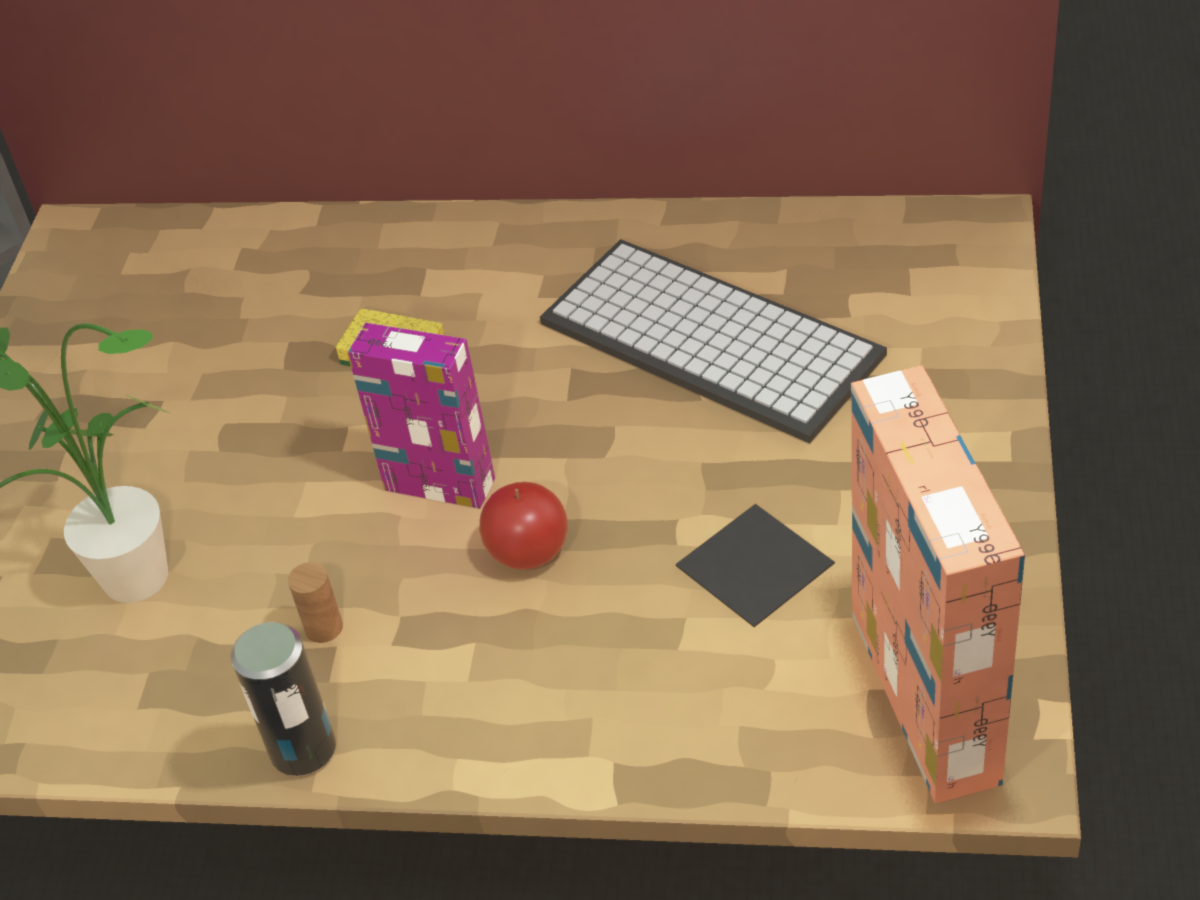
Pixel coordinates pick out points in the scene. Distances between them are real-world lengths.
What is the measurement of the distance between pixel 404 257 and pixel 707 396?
0.37 meters

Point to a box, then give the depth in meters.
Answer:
(933,582), 1.237 meters

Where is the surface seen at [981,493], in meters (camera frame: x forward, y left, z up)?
(1.243, -0.252, -0.029)

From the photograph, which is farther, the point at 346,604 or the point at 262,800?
the point at 346,604

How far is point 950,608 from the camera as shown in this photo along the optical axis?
122.5cm

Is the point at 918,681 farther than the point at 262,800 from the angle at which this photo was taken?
No

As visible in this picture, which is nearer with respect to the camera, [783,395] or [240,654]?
[240,654]

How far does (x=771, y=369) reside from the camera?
1.70 m

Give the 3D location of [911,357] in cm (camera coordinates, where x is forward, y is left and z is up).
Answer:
(171.4, -28.3, 8.4)

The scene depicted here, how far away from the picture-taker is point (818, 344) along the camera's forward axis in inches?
67.45

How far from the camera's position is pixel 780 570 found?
1.55 metres

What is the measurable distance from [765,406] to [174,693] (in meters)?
0.56

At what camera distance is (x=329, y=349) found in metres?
1.80

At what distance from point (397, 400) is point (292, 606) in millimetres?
196

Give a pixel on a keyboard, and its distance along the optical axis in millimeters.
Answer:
(715, 339), 1731 millimeters

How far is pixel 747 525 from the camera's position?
5.222ft

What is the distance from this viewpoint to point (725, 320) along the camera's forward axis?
1.75 metres

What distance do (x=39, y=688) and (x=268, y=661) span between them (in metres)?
0.28

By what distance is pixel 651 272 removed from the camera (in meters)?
1.80
